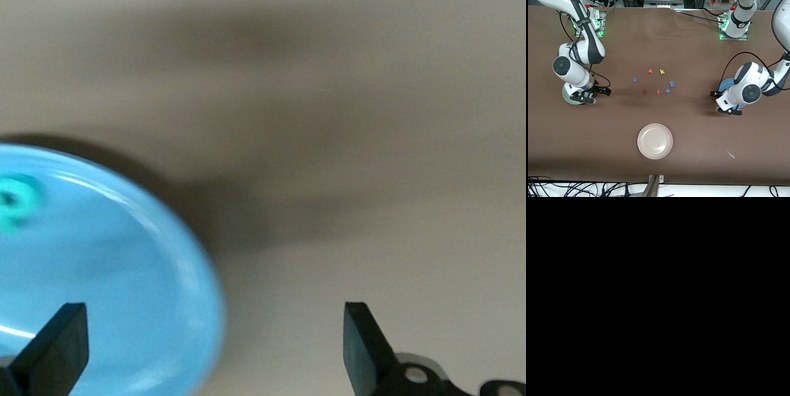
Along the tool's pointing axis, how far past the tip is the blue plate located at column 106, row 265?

76 millimeters

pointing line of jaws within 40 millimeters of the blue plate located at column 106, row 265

No

